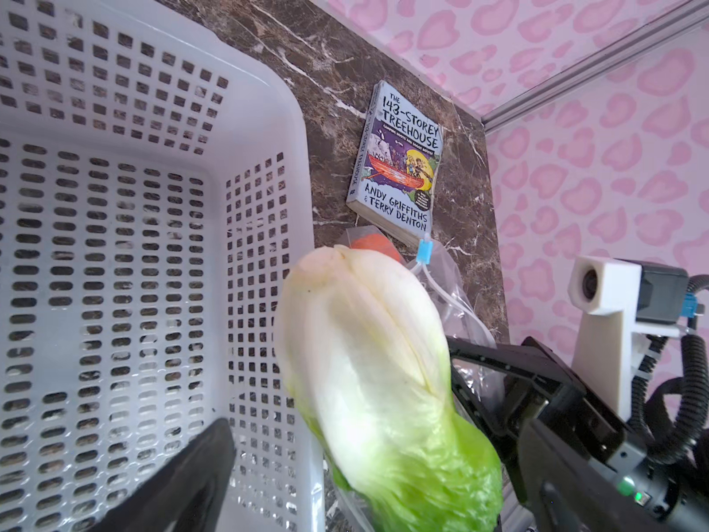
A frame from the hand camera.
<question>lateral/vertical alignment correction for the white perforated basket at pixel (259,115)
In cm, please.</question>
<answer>left by 8.3cm and up by 8.2cm</answer>
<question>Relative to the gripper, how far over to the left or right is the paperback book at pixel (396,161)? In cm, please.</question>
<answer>right by 3.9cm</answer>
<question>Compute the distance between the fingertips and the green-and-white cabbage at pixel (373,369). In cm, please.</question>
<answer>4.1cm</answer>
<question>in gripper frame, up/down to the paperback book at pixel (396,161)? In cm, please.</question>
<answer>up by 2.2cm</answer>
